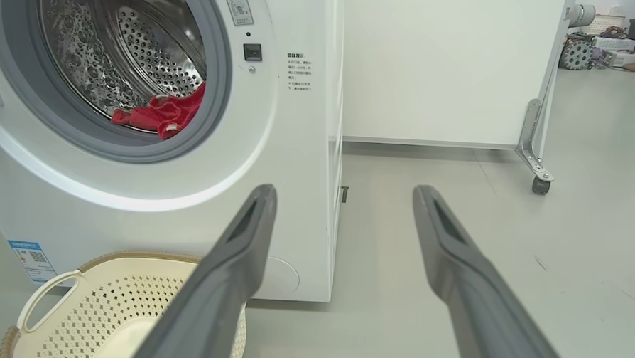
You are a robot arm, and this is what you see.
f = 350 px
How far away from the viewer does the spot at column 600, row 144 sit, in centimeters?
119.4 centimeters
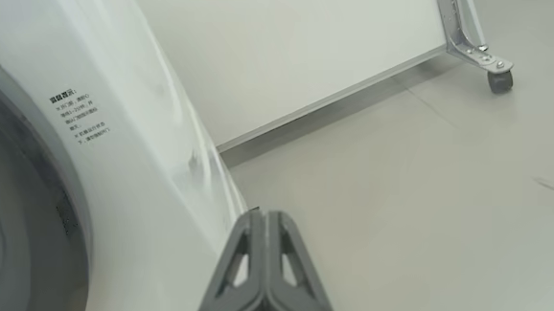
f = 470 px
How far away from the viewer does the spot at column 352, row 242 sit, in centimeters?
76.6 centimeters
